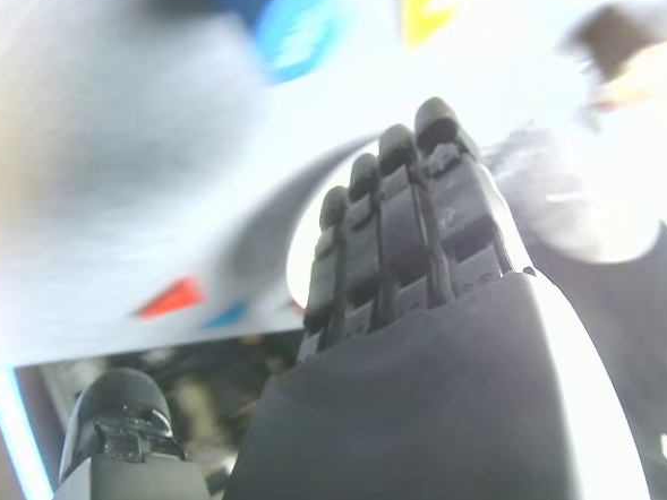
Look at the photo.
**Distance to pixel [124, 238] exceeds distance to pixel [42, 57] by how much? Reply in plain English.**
Depth-wise, pixel [124, 238] exceeds pixel [42, 57] by 3.9 inches.

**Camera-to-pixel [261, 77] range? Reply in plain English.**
Pixel [261, 77] sits 6.7 inches from the camera.

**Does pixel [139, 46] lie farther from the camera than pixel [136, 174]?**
No.

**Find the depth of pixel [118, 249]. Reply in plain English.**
The range from the camera to pixel [118, 249] is 8.8 inches.

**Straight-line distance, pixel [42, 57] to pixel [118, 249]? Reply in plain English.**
Pixel [42, 57] and pixel [118, 249] are 5.0 inches apart.

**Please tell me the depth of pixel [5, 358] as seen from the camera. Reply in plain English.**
The scene depth at pixel [5, 358] is 10.1 inches.

